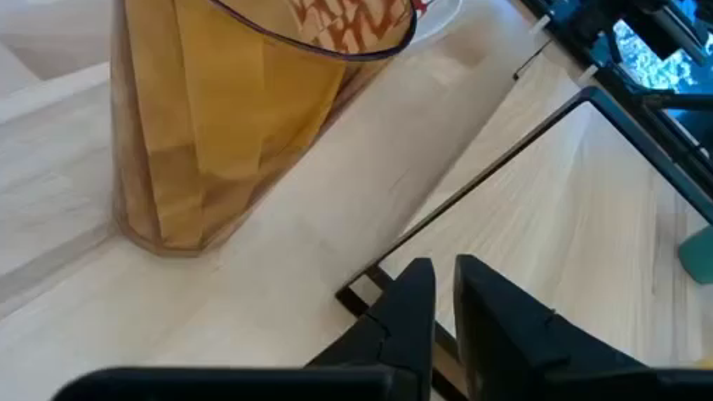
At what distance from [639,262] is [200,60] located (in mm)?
402

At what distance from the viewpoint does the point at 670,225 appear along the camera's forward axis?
0.553 m

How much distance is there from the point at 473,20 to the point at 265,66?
1.630 ft

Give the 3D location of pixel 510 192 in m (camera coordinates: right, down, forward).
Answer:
(0.116, -0.006, 0.333)

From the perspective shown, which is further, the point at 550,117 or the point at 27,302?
the point at 550,117

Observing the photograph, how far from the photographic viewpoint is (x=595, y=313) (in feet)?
1.011

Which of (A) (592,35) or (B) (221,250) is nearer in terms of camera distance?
(B) (221,250)

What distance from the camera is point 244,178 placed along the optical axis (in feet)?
0.570

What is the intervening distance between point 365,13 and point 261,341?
0.163 metres

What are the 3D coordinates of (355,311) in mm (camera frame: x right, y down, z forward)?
(0, 65, 267)

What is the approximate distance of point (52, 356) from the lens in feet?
0.626

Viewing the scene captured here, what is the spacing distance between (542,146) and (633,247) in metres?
0.123

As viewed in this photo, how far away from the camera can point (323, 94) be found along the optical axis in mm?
137

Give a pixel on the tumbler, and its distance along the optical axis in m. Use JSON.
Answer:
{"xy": [219, 100], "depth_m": 0.136}

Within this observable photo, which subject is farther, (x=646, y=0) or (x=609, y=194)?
(x=646, y=0)

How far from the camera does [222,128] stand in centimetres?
14.7

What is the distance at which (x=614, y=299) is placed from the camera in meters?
0.333

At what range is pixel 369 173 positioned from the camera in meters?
0.330
